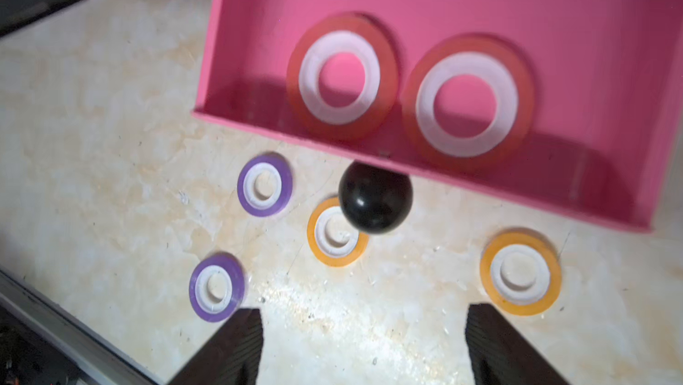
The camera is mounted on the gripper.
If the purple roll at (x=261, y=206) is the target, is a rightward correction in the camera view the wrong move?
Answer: yes
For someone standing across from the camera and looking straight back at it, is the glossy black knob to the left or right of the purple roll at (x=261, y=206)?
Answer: left
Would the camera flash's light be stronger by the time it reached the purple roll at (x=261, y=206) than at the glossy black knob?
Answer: no
